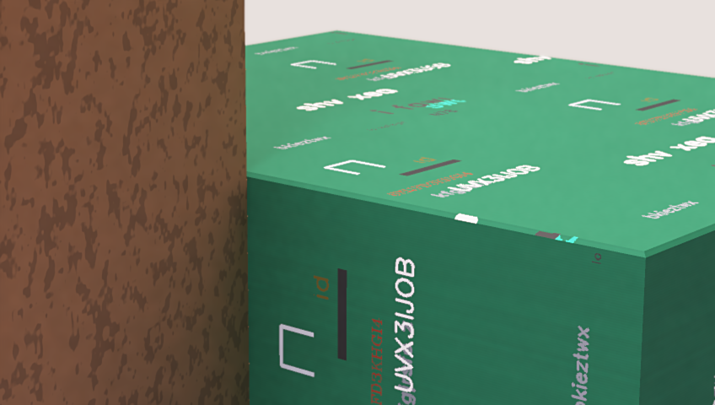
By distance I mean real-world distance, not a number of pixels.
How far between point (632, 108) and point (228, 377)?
0.408ft

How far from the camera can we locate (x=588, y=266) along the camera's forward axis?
28.7 cm

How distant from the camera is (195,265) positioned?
314 mm

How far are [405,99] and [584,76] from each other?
0.188 ft

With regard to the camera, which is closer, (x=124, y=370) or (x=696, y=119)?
(x=124, y=370)

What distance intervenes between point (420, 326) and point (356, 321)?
15mm

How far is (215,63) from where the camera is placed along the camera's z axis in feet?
1.035

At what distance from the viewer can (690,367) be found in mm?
298

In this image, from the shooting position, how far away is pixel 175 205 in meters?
0.304

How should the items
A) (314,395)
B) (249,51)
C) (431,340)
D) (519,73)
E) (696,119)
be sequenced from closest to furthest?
(431,340) < (314,395) < (696,119) < (519,73) < (249,51)

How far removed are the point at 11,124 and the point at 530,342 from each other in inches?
3.96

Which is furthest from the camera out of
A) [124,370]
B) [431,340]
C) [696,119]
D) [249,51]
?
[249,51]

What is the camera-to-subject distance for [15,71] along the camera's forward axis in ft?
0.811

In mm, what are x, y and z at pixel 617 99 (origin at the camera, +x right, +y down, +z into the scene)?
(62, -25, 412)

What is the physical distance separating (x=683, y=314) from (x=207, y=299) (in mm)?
88

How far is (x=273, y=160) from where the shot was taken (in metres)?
0.345

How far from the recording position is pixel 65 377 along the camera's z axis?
26.9 cm

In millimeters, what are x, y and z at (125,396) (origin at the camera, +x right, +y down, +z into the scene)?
(-39, 33, 291)

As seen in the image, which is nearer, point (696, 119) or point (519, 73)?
point (696, 119)

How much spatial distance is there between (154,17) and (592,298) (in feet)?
0.285

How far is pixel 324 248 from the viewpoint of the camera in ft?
1.067

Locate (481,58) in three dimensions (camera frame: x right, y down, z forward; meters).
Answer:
(0.034, -0.039, 0.470)

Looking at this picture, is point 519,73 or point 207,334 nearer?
point 207,334
